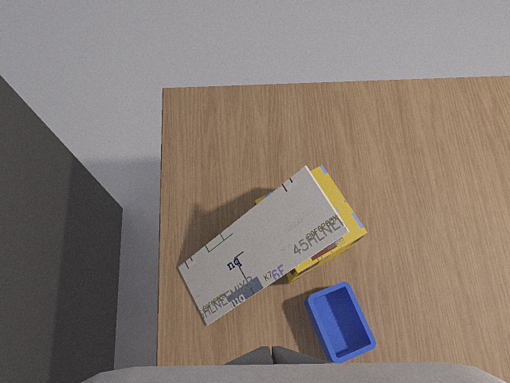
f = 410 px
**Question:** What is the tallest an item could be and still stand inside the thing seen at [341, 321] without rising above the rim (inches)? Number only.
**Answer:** 1.3

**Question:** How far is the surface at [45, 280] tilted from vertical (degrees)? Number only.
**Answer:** 0

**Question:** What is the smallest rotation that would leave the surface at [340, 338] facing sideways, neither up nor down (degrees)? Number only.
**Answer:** 90

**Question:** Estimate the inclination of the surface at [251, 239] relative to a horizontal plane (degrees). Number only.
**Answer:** 39

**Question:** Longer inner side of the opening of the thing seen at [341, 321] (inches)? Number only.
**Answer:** 3.1

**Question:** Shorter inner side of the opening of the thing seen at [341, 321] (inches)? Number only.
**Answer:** 2.0

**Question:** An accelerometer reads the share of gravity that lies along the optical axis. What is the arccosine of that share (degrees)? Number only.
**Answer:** 20

